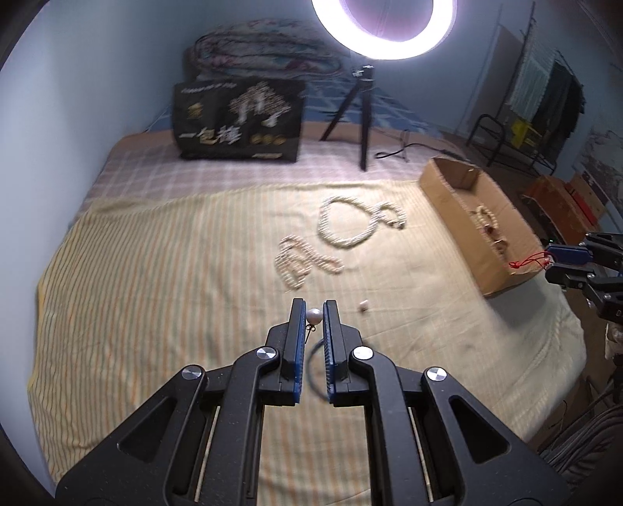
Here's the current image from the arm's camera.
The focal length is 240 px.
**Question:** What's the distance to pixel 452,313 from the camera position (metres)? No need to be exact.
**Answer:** 0.26 m

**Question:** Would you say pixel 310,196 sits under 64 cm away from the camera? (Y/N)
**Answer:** Y

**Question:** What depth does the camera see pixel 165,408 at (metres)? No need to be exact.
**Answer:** 0.05 m

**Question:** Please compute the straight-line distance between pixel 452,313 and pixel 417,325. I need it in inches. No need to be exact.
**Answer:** 2 in

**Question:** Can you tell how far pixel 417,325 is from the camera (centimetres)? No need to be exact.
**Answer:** 24 cm

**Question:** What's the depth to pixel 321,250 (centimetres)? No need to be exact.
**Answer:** 30 cm

